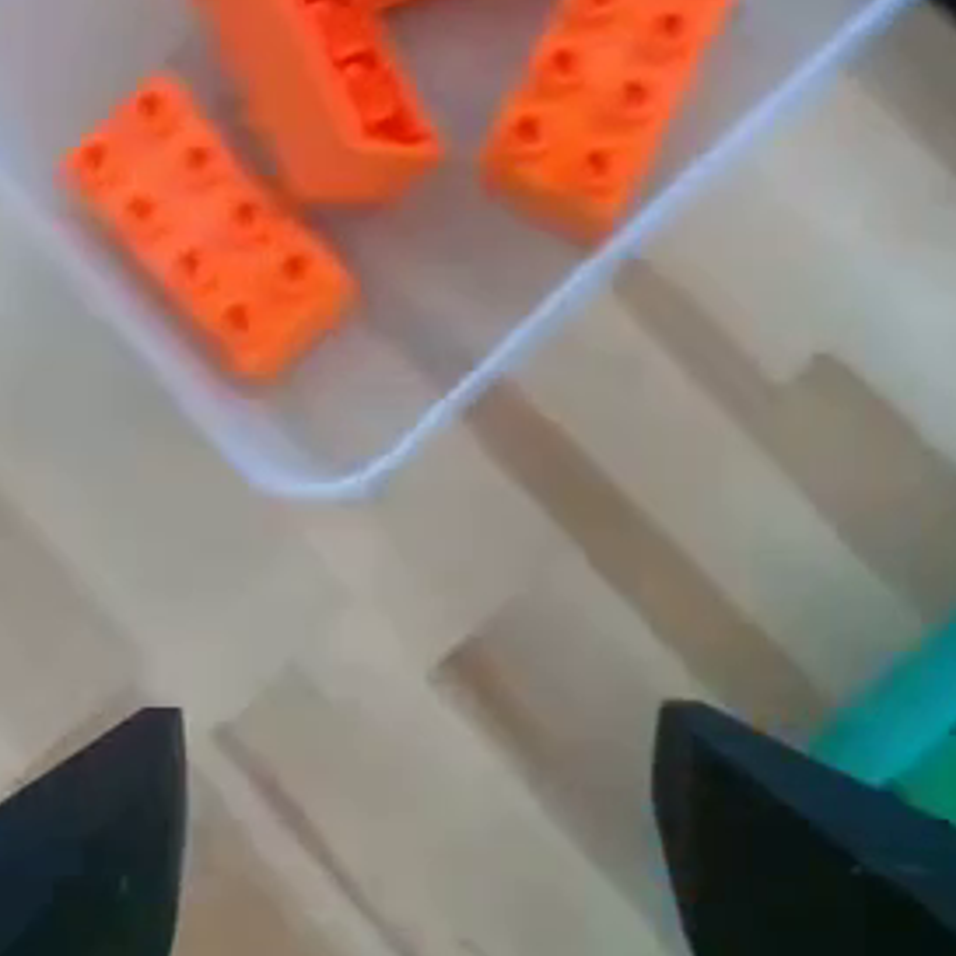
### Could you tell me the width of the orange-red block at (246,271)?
The estimated width of the orange-red block at (246,271) is 0.030 meters.

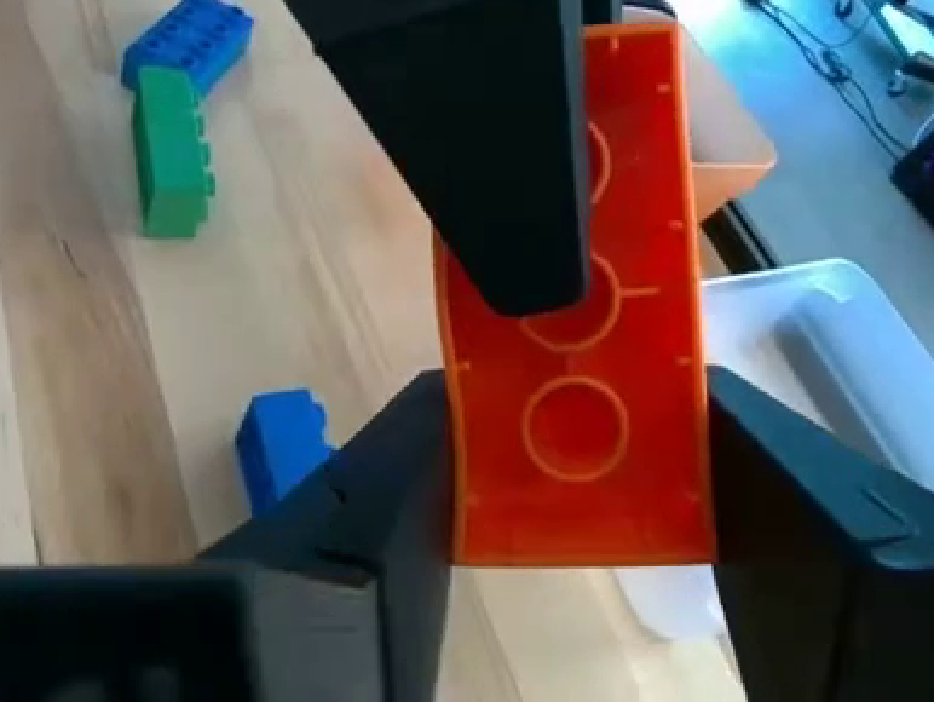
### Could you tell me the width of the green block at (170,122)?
The estimated width of the green block at (170,122) is 0.026 meters.

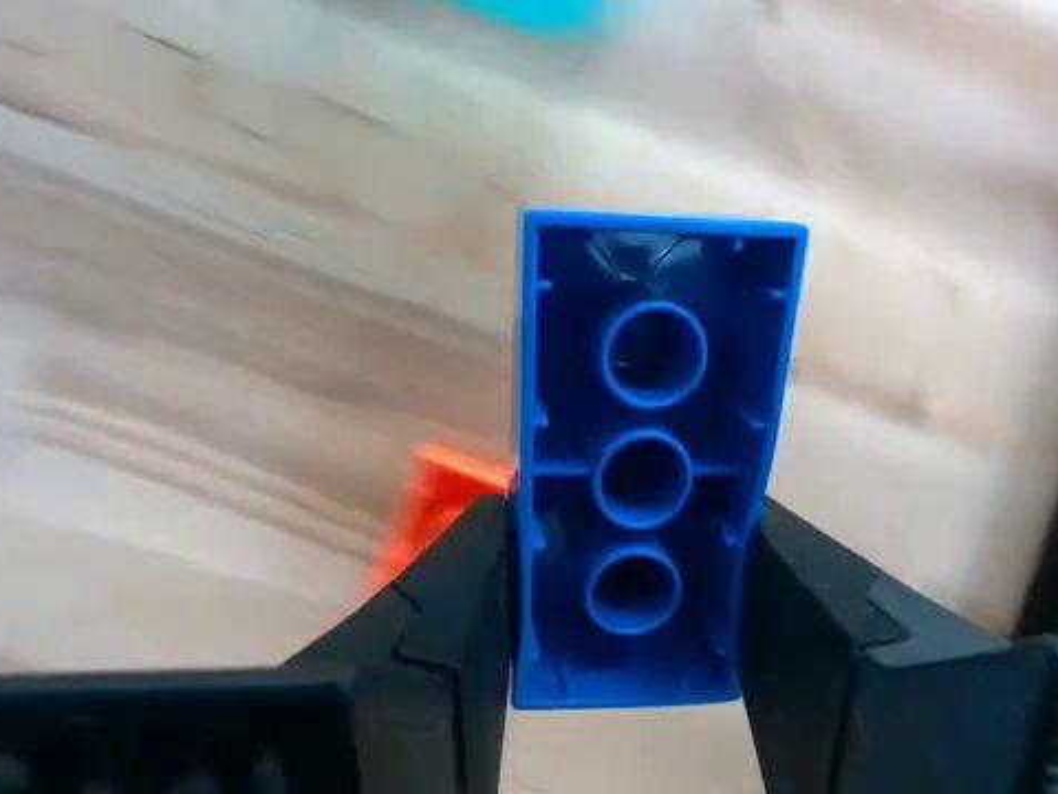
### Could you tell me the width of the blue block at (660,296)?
The estimated width of the blue block at (660,296) is 0.030 meters.

